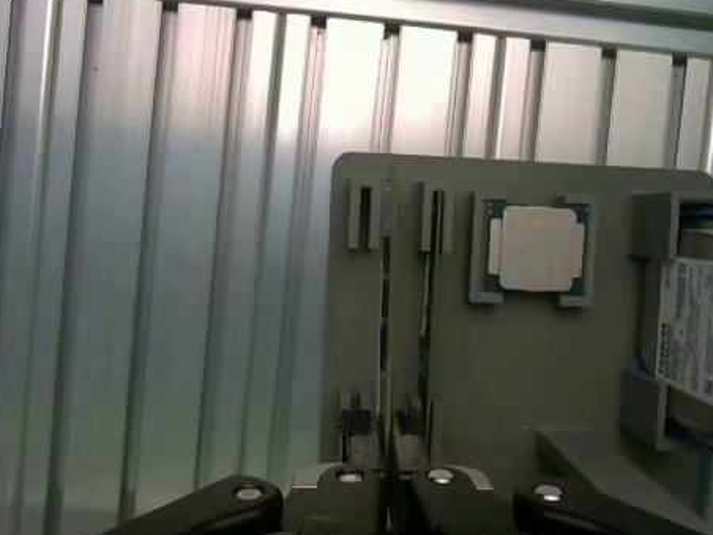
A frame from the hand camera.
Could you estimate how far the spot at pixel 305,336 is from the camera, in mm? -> The spot at pixel 305,336 sits about 336 mm away.
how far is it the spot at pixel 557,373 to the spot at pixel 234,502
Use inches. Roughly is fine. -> Just about 11 in.
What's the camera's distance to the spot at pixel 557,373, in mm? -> The camera is 338 mm from the spot at pixel 557,373.
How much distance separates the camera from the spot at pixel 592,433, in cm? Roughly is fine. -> 34 cm or so.
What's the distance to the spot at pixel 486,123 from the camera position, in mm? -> 335 mm or so.
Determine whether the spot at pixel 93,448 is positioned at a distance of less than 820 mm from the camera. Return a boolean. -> True
